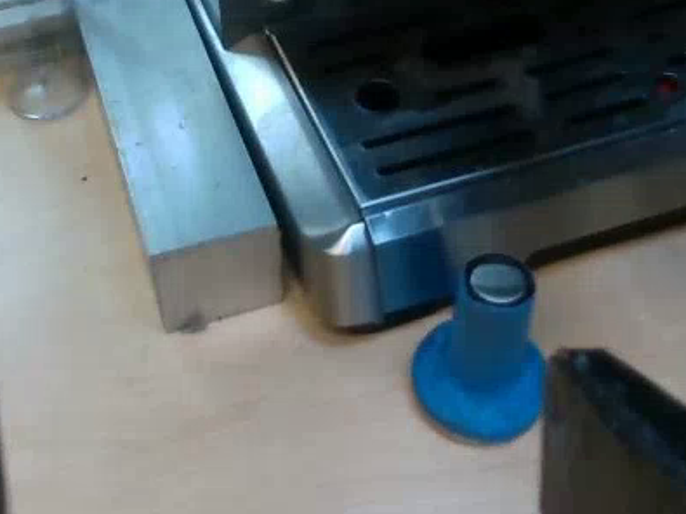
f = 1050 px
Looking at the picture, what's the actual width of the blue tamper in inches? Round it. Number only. 2
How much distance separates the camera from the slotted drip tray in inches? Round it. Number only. 17
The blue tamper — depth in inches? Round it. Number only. 14
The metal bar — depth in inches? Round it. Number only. 18
